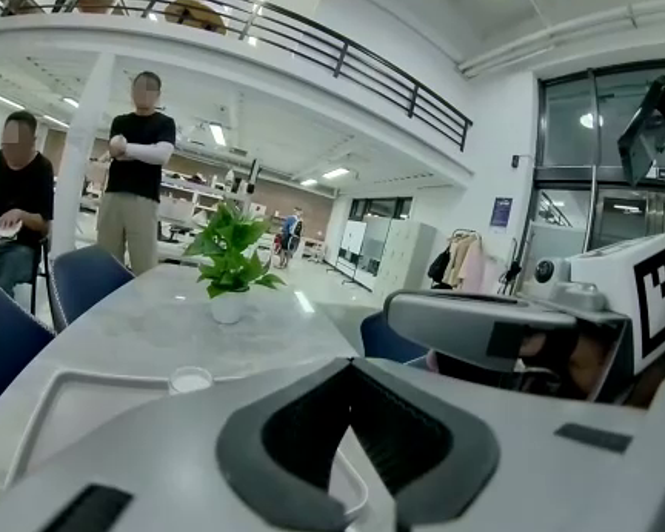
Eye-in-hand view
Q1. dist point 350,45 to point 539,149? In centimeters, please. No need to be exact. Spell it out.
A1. three hundred thirty-three centimetres

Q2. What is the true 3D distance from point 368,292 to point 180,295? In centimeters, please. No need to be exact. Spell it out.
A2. five hundred five centimetres

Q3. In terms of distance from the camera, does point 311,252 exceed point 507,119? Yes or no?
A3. yes

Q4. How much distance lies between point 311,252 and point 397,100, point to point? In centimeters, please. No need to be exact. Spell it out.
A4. four hundred forty-seven centimetres

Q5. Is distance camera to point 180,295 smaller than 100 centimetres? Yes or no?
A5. yes

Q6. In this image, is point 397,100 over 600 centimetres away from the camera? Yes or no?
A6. no

